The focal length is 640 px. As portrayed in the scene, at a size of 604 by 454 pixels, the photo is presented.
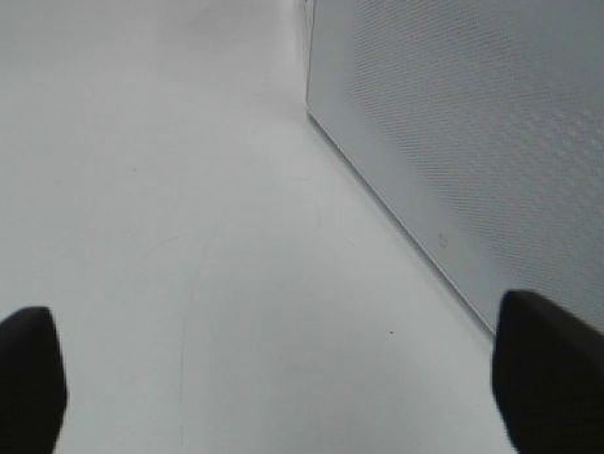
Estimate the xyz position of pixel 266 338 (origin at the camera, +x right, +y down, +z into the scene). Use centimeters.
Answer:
(-2.3, 7.3, 42.0)

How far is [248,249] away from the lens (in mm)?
463

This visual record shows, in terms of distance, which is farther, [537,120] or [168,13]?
[168,13]

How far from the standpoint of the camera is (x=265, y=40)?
612 millimetres

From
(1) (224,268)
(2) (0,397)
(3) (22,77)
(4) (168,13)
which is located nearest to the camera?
(2) (0,397)

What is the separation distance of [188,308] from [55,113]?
0.747ft

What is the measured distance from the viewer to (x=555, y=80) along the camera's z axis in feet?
0.987

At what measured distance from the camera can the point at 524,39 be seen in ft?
1.009

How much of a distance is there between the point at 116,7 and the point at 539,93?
0.466 m

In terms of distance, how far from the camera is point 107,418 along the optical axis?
383 mm

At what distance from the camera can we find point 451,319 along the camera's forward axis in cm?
43.8

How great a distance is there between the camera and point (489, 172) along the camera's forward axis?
367 millimetres

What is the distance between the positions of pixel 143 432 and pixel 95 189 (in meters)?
0.197

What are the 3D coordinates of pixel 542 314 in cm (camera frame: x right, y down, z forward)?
(4.0, 1.4, 10.9)

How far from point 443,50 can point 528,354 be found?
0.926 ft

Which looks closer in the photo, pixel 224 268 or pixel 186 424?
pixel 186 424

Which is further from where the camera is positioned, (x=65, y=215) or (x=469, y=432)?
(x=65, y=215)

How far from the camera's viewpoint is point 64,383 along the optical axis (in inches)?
4.90

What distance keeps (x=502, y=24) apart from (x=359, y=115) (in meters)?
0.163

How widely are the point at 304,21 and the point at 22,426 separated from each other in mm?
590

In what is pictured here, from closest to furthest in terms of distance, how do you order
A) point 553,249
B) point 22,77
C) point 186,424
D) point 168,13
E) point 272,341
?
1. point 553,249
2. point 186,424
3. point 272,341
4. point 22,77
5. point 168,13

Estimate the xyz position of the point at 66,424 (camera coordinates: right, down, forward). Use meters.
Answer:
(-0.139, 0.116, 0.379)

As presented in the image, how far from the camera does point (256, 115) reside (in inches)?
21.64
